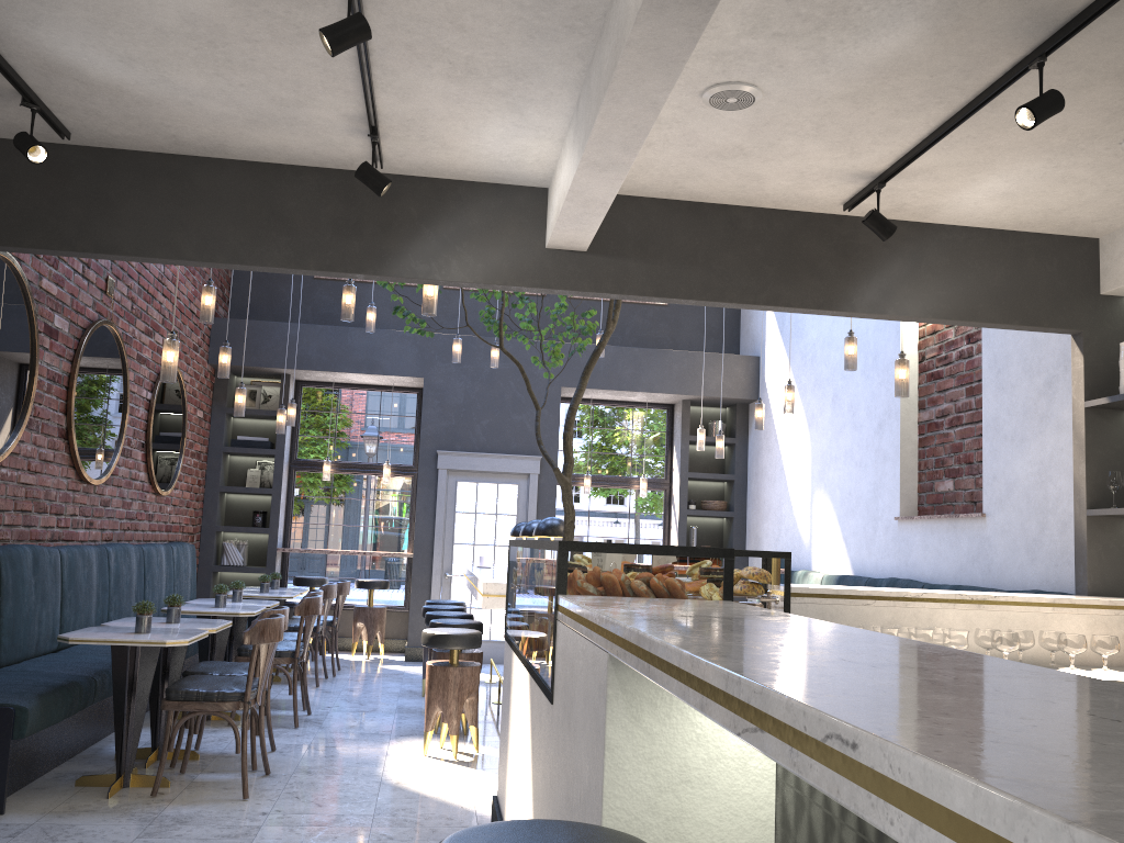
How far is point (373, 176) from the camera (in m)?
4.077
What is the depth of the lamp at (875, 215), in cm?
440.3
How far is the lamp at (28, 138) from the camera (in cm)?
394.7
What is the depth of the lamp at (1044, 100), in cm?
322.4
